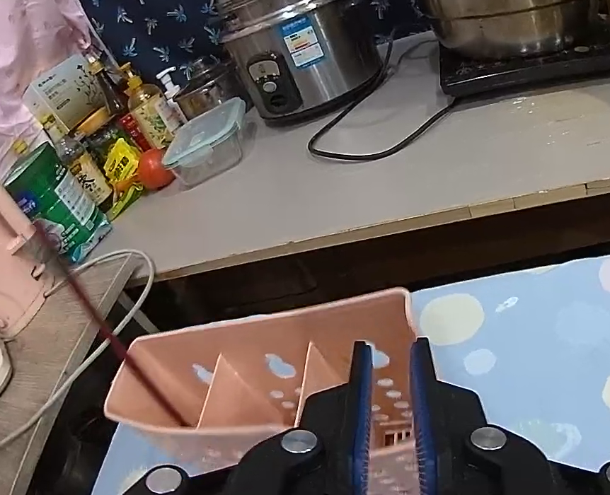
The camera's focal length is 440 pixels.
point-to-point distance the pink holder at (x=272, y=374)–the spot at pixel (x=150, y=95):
818 millimetres
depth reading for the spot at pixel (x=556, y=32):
441 millimetres
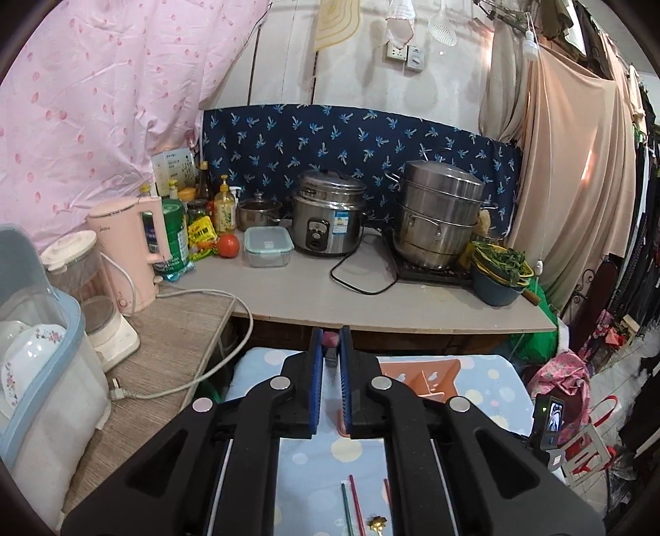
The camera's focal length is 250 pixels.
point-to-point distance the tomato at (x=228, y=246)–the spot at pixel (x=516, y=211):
1193 millimetres
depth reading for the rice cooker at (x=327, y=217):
766 millimetres
